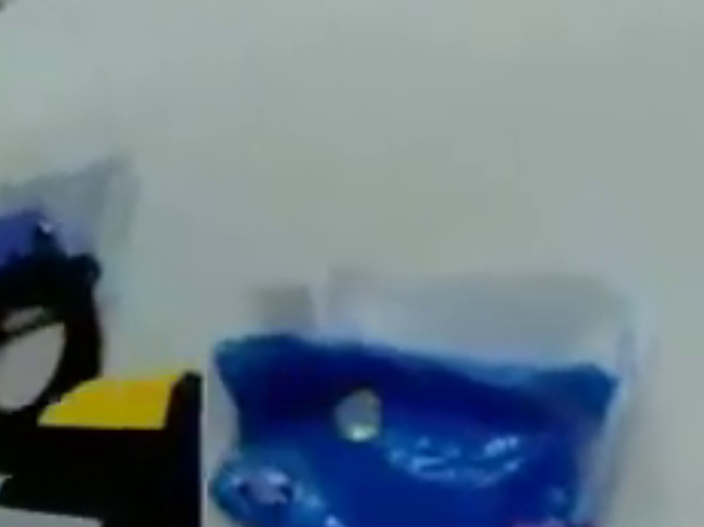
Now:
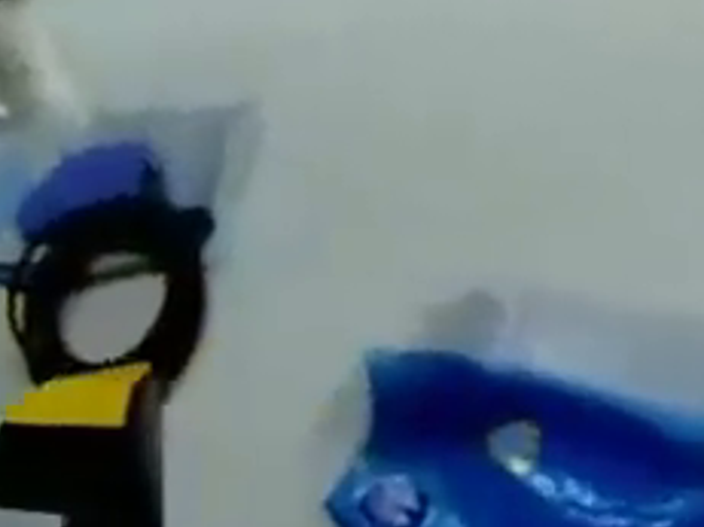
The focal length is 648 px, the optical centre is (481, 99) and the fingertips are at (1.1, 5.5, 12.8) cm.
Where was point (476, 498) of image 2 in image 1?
[336, 469]
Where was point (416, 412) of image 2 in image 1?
[268, 396]
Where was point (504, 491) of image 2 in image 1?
[359, 461]
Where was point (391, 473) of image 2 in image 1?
[263, 458]
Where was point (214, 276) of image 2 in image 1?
[106, 315]
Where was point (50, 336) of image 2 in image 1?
out of view
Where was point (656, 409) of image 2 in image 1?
[473, 362]
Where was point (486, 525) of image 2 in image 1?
[347, 493]
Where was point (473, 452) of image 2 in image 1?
[323, 426]
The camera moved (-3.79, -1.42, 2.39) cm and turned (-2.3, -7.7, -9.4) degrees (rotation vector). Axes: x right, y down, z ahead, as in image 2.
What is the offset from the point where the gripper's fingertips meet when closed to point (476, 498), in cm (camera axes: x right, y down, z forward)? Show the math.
Match in image 1: (336, 469)
Lens distortion: too large to triangulate
Depth ≈ 16.3 cm
Right of the camera ≈ -0.1 cm
Down from the camera ≈ 11.6 cm
From the fingertips = (right, down, depth) - fingertips = (-0.1, 11.6, 16.3) - (1.1, 5.5, 12.8) = (-1.2, 6.1, 3.5) cm
Would closing now pinch that exact spot? no
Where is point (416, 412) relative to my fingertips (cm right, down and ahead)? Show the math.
Match in image 1: (268, 396)
Lens distortion: too large to triangulate
Depth ≈ 17.8 cm
Right of the camera ≈ -2.0 cm
Down from the camera ≈ 9.4 cm
From the fingertips = (right, down, depth) - fingertips = (-2.0, 9.4, 17.8) - (1.1, 5.5, 12.8) = (-3.1, 3.9, 5.0) cm
Would closing now pinch that exact spot? no
